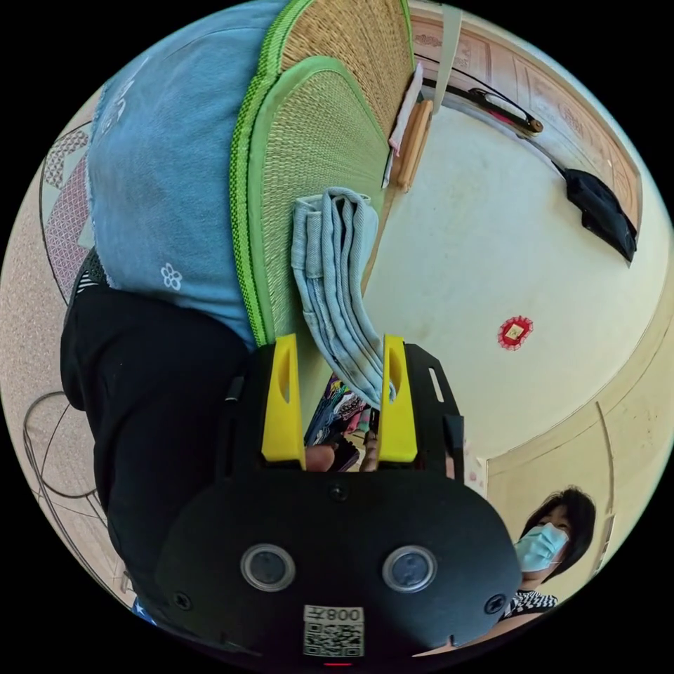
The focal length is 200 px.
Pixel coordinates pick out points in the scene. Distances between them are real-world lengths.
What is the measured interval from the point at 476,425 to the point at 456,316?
1.80 m

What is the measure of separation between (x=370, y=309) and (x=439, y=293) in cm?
58.2

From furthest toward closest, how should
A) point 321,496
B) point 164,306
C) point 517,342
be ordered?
point 517,342, point 164,306, point 321,496

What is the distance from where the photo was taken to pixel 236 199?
0.11 meters

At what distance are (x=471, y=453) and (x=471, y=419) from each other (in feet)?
3.28

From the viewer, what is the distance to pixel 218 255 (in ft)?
0.47

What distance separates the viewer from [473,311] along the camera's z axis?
1364 mm

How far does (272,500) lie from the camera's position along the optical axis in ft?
0.14

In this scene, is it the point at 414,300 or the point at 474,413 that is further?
the point at 474,413

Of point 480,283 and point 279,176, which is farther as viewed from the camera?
point 480,283

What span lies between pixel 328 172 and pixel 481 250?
136.9cm

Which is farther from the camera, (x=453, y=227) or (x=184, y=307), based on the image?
(x=453, y=227)

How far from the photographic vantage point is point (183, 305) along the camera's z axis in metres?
0.19

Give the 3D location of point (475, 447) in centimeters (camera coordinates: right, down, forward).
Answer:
(222.3, 171.1, 255.5)

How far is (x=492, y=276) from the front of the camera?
1.15 metres

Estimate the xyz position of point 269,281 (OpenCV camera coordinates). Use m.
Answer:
(-0.076, -0.066, 0.196)

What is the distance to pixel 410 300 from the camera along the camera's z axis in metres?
1.50

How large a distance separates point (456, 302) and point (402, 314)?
1.471ft

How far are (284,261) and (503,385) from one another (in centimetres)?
242.7

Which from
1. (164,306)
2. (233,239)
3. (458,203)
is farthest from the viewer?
(458,203)

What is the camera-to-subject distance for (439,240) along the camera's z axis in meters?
1.14

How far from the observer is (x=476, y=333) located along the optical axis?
4.817 feet

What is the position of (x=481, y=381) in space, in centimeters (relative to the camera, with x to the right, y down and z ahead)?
(147.7, 39.7, 176.0)
